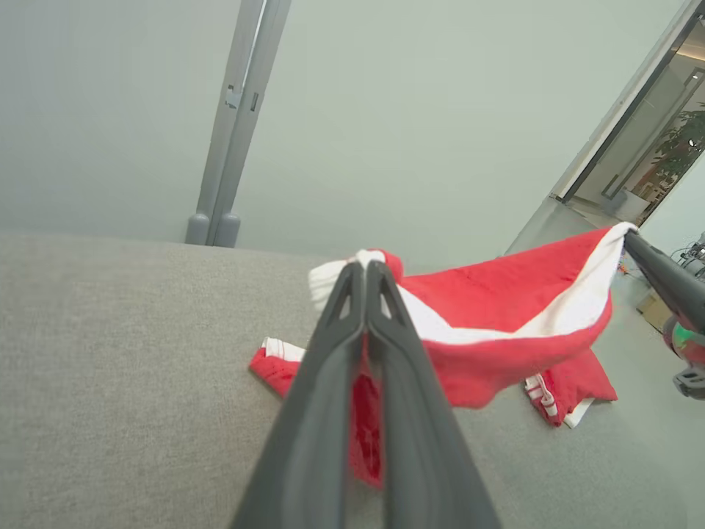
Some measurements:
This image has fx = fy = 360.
Input: How far is the surface at (294, 313) from where the picture was taken (cm)? Leave out the unit.
Output: 40.3
Input: Depth reading at the surface at (37, 491) (cm)? Leave out the unit.
Output: 20.2
Input: How much extra depth does the surface at (485, 87) have over the surface at (132, 272) (cm)? Leave out the unit.
Output: 43.7
Input: Is the surface at (556, 98) nearer to the point the photo was taken from than the surface at (178, 104)? True or false?
Output: False
Input: What's the distance to the surface at (6, 199) from the camera position (cm)? Leave out the unit.
Output: 57.0
